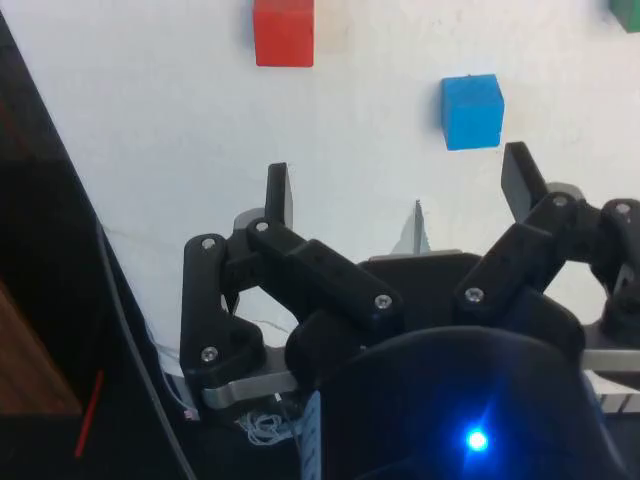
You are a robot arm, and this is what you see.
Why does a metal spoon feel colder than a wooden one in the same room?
Metal conducts heat away from your hand faster than wood does.
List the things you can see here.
Gripper, red block, blue block, green block, white surface, cables
In three-dimensional space, how far apart are pixel (84, 91) and pixel (76, 140)? Answer in a sentence.
Measured point to point, pixel (84, 91) and pixel (76, 140) are 6.4 cm apart.
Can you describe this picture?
A black robot gripper with a glowing blue light hangs over a white surface with a few colored blocks on it.
I'd like the distance from the camera to the blue cube @ (471, 111). Answer in a sentence.
Looking through the camera, the blue cube @ (471, 111) is about 55.1 cm away.
Which one is farther, camera-wise: pixel (464, 142) or pixel (349, 250)? Answer in a sentence.
Between pixel (349, 250) and pixel (464, 142), the one that lies farther from the camera is pixel (349, 250).
If I drew a straight line from the blue cube @ (471, 111) to pixel (31, 106), how long would it be? Answer in a sentence.
The actual distance between the blue cube @ (471, 111) and pixel (31, 106) is close to 119.6 cm.
